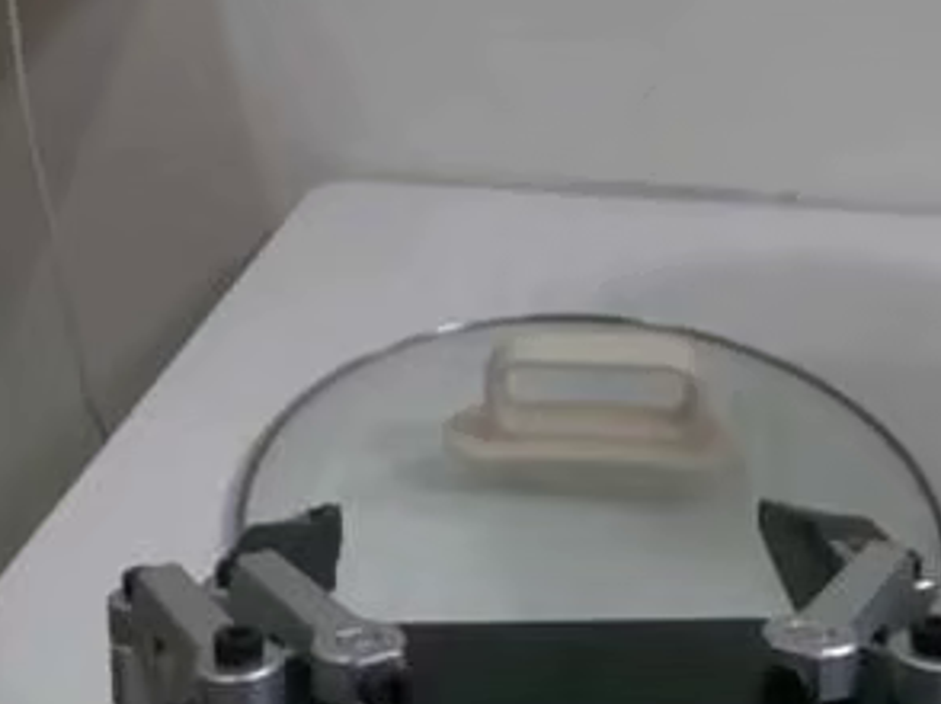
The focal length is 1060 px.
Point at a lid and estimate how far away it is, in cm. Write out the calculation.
Pixel: (548, 456)
Edge pixels: (248, 468), (916, 468)
Size in pixels = 916 - 248 = 668 px
True size ≈ 28.4 cm
Depth = focal length · true size / size in pixels = 1060 · 28.4 / 668 = 45.1 cm
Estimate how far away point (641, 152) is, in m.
0.722
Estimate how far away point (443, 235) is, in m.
0.664
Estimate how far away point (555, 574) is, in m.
0.388
